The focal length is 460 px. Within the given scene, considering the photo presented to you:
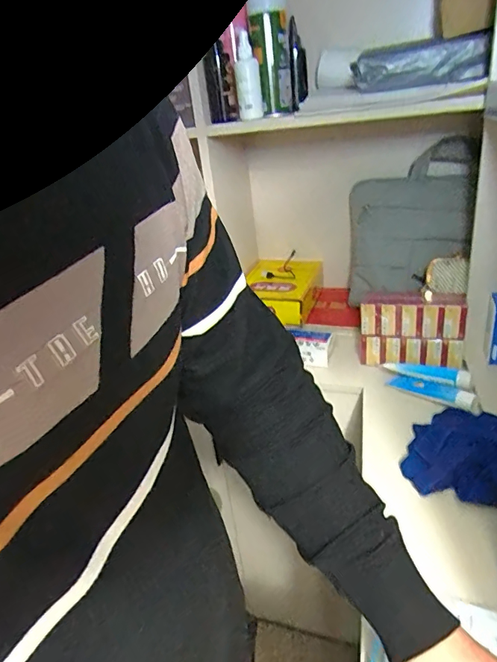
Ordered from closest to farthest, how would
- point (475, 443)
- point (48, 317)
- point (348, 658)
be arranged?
point (48, 317) → point (475, 443) → point (348, 658)

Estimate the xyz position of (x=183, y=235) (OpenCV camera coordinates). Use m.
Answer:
(-0.038, -0.056, 0.270)

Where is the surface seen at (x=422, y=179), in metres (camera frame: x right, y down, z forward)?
(0.315, -0.276, 0.834)

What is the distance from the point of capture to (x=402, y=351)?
2.517ft

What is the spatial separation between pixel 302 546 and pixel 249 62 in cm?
69.7

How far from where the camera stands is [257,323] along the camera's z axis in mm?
369

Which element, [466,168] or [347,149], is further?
[347,149]

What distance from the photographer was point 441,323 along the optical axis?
74.0cm

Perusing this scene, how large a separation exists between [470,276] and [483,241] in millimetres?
59

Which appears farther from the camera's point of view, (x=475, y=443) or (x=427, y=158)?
(x=427, y=158)

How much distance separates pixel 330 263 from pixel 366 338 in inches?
8.82

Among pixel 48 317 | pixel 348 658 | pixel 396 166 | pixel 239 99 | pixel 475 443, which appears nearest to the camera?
pixel 48 317

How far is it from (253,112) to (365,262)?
0.35 m

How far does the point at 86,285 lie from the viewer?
207mm

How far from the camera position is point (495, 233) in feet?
2.38

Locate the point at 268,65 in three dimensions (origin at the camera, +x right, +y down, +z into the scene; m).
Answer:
(0.032, -0.427, 0.737)

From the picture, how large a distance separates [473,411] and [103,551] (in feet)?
1.92

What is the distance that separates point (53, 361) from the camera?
19.1cm

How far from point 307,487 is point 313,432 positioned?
0.139ft

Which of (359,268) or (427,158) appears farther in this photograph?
(359,268)

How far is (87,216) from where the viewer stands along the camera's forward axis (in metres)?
0.23

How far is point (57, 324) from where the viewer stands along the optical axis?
19.5 cm

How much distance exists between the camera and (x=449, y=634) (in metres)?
0.29
